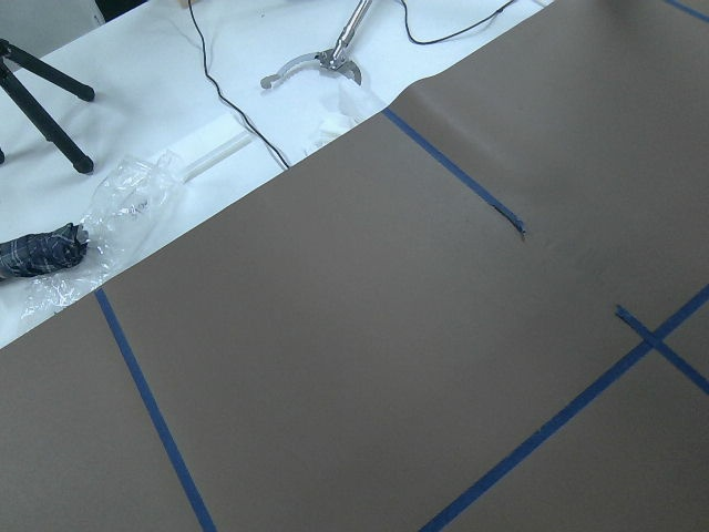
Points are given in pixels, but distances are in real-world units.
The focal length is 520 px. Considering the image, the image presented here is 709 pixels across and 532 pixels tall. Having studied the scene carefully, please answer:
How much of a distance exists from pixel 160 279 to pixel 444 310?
30.8 centimetres

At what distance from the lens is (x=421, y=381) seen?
1.523 ft

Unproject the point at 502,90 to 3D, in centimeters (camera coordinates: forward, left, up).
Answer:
(63.8, -18.2, 22.1)

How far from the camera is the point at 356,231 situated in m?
0.56

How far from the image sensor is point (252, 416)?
0.47 meters

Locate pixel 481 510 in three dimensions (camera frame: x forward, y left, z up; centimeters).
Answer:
(40.4, -9.9, -18.9)

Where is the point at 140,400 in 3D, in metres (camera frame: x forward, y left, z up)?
(0.493, 0.206, -0.126)

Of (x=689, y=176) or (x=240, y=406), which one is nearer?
(x=240, y=406)

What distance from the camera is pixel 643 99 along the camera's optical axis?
1.967 feet

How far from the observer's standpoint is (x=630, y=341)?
1.494 ft

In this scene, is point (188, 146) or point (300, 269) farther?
point (188, 146)

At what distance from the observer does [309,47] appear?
2.961 ft

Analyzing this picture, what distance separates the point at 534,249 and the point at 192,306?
0.36 metres

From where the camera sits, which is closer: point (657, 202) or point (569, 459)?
point (569, 459)

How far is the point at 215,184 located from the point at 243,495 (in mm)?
472

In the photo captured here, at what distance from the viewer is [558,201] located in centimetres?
54.3

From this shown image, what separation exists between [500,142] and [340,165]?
0.19 meters

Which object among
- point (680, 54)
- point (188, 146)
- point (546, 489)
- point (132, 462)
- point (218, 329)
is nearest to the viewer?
point (546, 489)

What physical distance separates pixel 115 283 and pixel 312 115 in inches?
16.00

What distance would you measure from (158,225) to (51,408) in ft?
1.00

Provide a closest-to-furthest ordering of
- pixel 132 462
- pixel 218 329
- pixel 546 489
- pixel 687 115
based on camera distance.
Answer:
pixel 546 489 → pixel 132 462 → pixel 218 329 → pixel 687 115

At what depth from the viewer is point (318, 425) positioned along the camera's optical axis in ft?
1.50

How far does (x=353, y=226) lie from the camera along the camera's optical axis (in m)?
0.56
